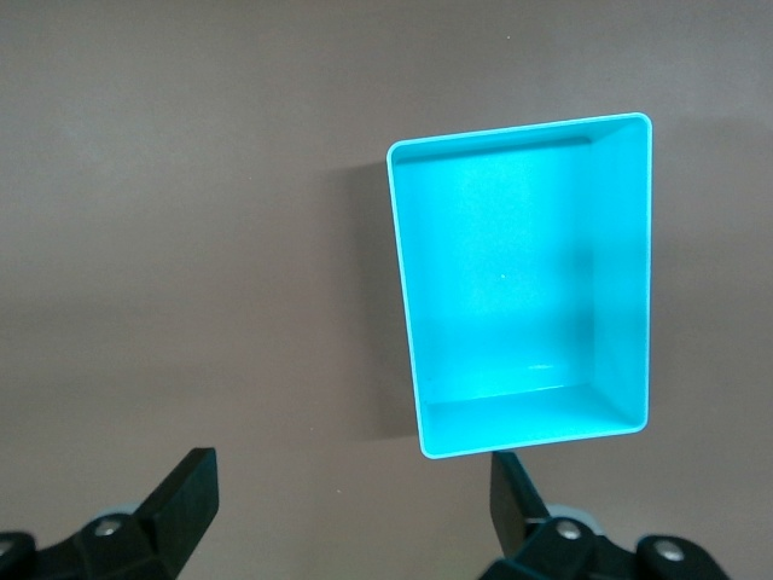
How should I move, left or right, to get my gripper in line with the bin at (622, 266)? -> Right, I think.
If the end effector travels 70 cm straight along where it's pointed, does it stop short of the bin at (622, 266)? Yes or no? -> no
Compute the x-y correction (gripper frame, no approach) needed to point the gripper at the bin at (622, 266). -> It's 25.8 cm right and 4.9 cm up in the gripper's frame.
